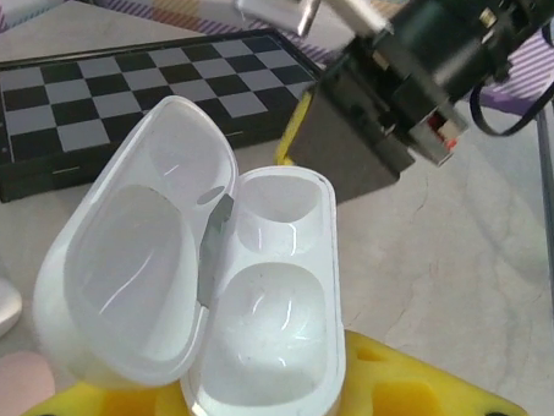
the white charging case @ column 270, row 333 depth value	6.9 cm
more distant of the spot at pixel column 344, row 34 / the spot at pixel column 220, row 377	the spot at pixel column 344, row 34
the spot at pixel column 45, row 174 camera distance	41.0 cm
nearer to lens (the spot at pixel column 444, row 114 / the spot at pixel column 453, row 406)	the spot at pixel column 453, row 406
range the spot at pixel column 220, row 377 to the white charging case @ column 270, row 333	1.0 cm
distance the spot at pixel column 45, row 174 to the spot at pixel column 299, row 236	38.9 cm
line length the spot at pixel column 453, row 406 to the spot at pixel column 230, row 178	5.3 cm
